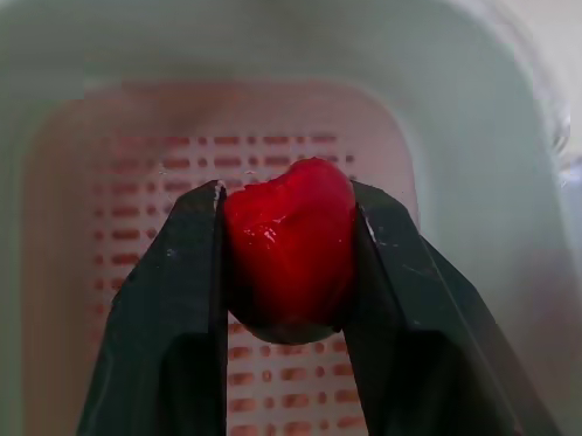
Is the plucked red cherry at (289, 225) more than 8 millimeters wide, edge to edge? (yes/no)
yes
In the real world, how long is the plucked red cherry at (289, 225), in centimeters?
I'd put the plucked red cherry at (289, 225) at 2.9 centimeters.
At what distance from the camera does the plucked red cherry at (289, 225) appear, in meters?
About 0.071 meters from the camera.
